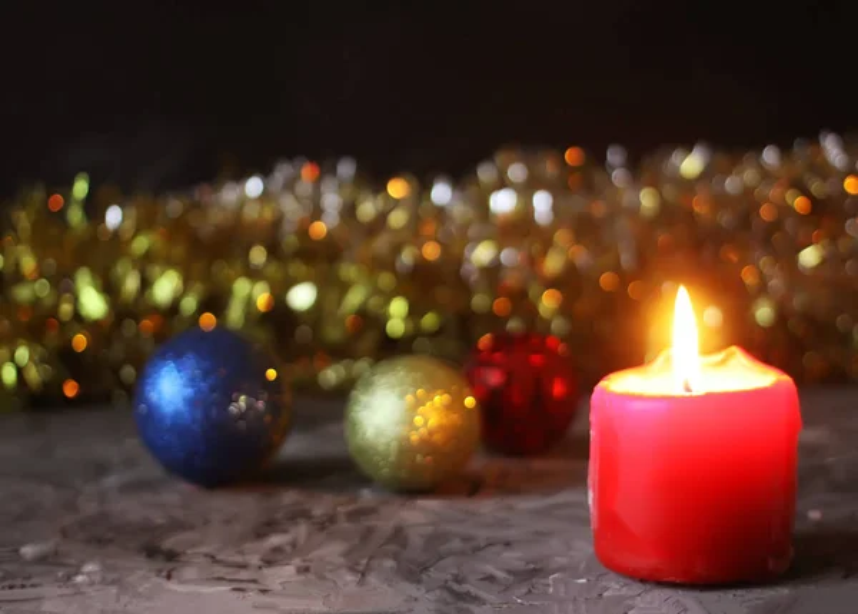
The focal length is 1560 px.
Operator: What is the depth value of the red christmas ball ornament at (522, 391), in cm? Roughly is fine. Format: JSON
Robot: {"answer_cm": 66}
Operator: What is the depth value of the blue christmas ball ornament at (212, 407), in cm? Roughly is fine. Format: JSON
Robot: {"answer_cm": 60}
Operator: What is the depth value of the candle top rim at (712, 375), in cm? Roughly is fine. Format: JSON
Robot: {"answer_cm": 51}
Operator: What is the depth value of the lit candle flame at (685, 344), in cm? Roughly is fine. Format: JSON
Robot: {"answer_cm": 50}
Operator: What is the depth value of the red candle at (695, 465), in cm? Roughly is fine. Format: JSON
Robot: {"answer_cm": 48}
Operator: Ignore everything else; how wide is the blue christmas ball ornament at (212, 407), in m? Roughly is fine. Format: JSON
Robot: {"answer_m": 0.06}
